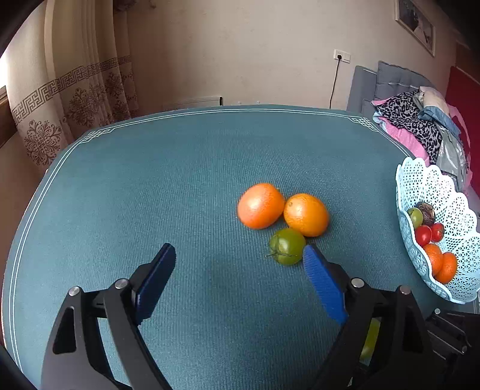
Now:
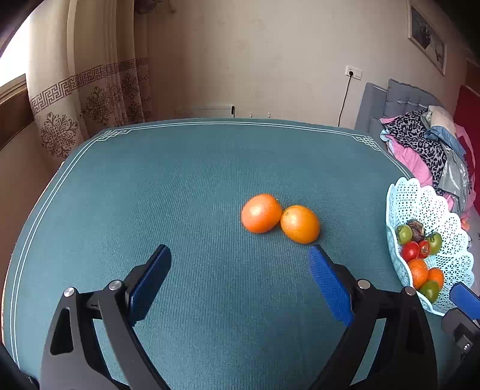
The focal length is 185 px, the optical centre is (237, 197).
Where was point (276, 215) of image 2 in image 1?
[278, 207]
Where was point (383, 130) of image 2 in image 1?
[375, 112]
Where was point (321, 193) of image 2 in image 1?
[324, 178]
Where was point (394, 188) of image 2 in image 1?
[401, 169]
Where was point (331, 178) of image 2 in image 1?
[333, 161]
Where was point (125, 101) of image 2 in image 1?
[110, 101]
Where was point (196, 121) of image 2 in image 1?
[182, 112]
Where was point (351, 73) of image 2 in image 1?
[339, 56]
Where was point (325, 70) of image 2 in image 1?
[313, 55]
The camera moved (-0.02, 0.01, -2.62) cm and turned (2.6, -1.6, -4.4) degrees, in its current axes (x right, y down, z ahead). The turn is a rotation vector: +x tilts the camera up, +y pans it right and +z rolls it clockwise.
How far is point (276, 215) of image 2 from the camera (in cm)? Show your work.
In image 1: (278, 207)
Lens distortion: small
Without the rotation = (278, 207) rotated by (-2.6, 1.6, 4.4) degrees = (282, 219)
Shift in x = 282 − 276 = 6 px, too small to triangulate
Estimated depth ≈ 17.2 cm
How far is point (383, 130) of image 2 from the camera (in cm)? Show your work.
In image 1: (375, 112)
Lens distortion: too large to triangulate
Estimated depth ≈ 106.9 cm
